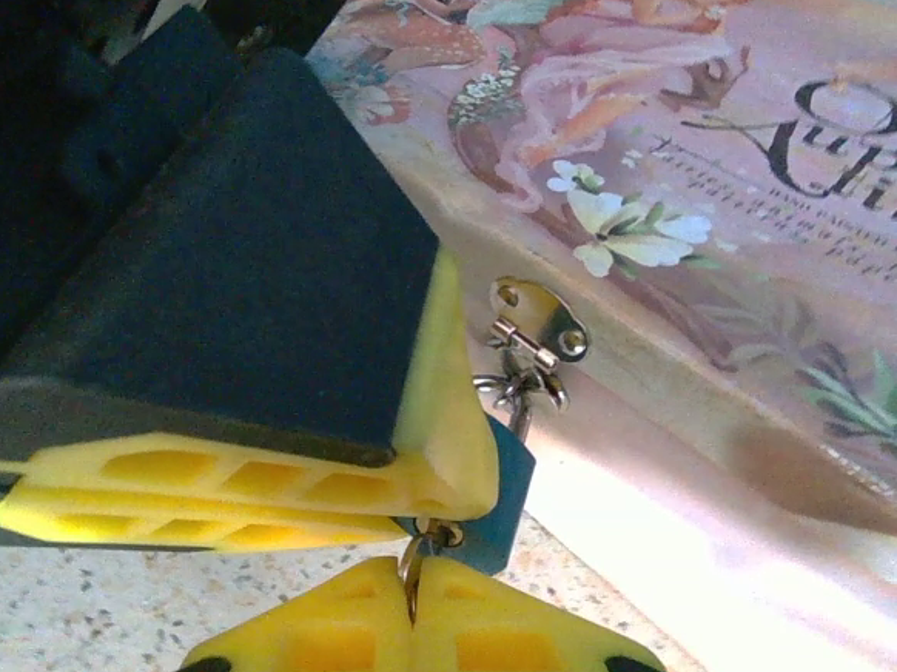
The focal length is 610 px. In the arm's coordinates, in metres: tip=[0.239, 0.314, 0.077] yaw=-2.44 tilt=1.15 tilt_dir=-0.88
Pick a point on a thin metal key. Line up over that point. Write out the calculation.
Thin metal key: pixel (410, 575)
Going straight down, the gripper lands at: (415, 592)
Error right in the image ≈ -0.001 m
Error up in the image ≈ -0.002 m
Image right, in the arm's axes = (cos(yaw), sin(yaw)) = (cos(-2.44), sin(-2.44)) = (-0.764, -0.645)
Image up, in the arm's axes = (-sin(yaw), cos(yaw)) = (0.645, -0.764)
Move = error right × image right + error up × image up = -0.001 × (-0.764, -0.645) + (-0.002) × (0.645, -0.764) = (-0.001, 0.002) m
New position = tip + move = (0.239, 0.314) + (-0.001, 0.002) = (0.238, 0.316) m
Length of the move = √((-0.001)² + 0.002²) = 0.002 m
Lined up already (within 0.02 m)? 0.002 < 0.02, so yes
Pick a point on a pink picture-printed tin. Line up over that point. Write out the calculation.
Pink picture-printed tin: pixel (649, 178)
Going straight down, the gripper lands at: (415, 592)
Error right in the image ≈ 0.049 m
Error up in the image ≈ 0.080 m
Image right, in the arm's axes = (cos(yaw), sin(yaw)) = (cos(-2.44), sin(-2.44)) = (-0.764, -0.645)
Image up, in the arm's axes = (-sin(yaw), cos(yaw)) = (0.645, -0.764)
Move = error right × image right + error up × image up = 0.049 × (-0.764, -0.645) + 0.080 × (0.645, -0.764) = (0.014, -0.093) m
New position = tip + move = (0.239, 0.314) + (0.014, -0.093) = (0.253, 0.221) m
Length of the move = √(0.014² + (-0.093)²) = 0.094 m
Lined up already (within 0.02 m)? 0.094 ≥ 0.02, so no
